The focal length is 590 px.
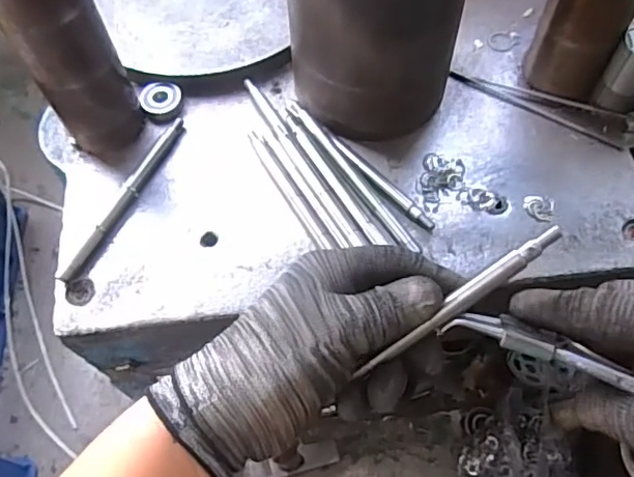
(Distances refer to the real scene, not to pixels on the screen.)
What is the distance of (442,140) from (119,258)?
0.910ft

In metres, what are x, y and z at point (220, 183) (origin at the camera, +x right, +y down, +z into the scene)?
(-0.079, -0.045, 0.483)

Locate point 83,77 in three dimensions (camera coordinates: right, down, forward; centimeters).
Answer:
(-17.0, -11.7, 43.1)

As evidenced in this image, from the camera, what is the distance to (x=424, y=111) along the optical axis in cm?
49.0

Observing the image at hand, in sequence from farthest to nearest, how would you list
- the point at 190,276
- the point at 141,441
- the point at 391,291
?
the point at 190,276 > the point at 391,291 > the point at 141,441

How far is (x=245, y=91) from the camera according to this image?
1.705 feet

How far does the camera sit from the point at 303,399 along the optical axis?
0.911 ft

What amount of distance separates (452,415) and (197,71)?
1.870 feet

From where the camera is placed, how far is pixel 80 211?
1.570 ft

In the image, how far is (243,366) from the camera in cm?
27.5

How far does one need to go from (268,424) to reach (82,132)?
31.7 cm

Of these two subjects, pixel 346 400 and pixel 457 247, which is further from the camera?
pixel 457 247

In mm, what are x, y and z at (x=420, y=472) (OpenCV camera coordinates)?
(136, 309, 782)

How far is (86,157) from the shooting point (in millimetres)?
503

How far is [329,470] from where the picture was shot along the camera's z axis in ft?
2.571

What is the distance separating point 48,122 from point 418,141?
0.318m

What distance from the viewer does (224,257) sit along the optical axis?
452 millimetres

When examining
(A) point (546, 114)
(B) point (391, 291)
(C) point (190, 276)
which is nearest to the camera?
(B) point (391, 291)

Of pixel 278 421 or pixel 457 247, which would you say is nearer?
pixel 278 421

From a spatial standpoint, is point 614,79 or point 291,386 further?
point 614,79

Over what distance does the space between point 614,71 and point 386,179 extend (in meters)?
0.198

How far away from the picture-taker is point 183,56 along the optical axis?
1.707 feet

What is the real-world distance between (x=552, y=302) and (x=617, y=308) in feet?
0.101
